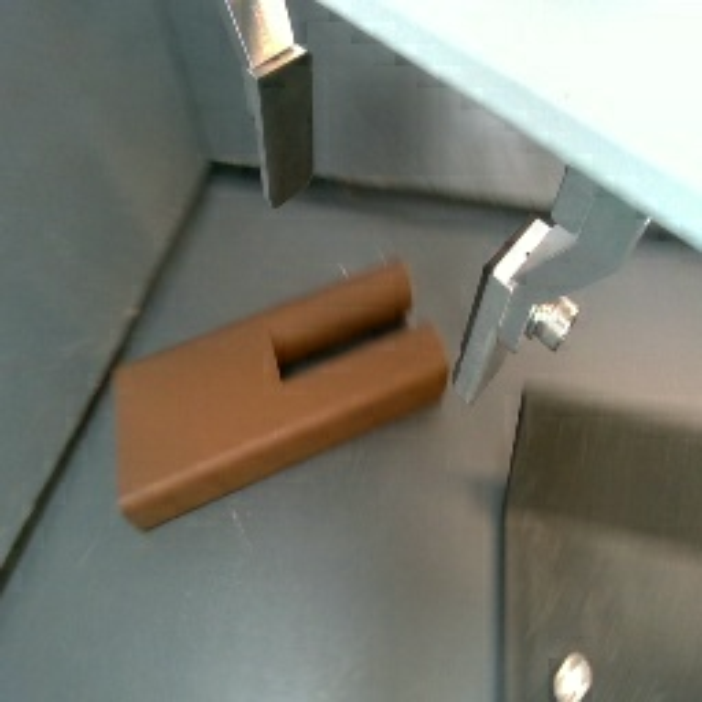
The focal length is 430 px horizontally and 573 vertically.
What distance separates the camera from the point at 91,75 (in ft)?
0.817

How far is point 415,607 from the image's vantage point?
0.173 metres

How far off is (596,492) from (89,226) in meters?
0.266

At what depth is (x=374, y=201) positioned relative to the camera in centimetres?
28.4

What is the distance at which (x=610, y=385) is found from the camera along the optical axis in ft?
0.701

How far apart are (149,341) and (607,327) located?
25.2 cm

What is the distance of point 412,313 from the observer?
0.790ft

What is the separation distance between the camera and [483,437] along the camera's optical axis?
20.5 centimetres

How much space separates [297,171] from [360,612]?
0.138 metres

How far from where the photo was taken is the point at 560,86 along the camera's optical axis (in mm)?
63

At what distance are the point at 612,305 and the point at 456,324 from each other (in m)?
0.088

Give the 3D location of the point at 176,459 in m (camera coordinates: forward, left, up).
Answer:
(0.183, 0.071, -0.034)

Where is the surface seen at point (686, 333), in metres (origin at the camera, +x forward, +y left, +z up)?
(0.225, -0.182, 0.008)

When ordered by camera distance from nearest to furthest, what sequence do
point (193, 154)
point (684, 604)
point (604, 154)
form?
point (604, 154), point (684, 604), point (193, 154)

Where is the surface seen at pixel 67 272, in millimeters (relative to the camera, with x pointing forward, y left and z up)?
(221, 143, 32)

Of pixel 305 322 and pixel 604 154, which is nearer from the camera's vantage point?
pixel 604 154

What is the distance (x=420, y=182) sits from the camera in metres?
0.273

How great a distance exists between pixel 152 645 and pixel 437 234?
0.220m

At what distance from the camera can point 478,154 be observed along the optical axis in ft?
0.865

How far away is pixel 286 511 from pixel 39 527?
11.5 centimetres

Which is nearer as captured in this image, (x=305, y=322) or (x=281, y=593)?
(x=281, y=593)

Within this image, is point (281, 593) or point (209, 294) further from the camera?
point (209, 294)

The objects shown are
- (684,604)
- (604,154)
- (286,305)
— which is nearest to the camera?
(604,154)
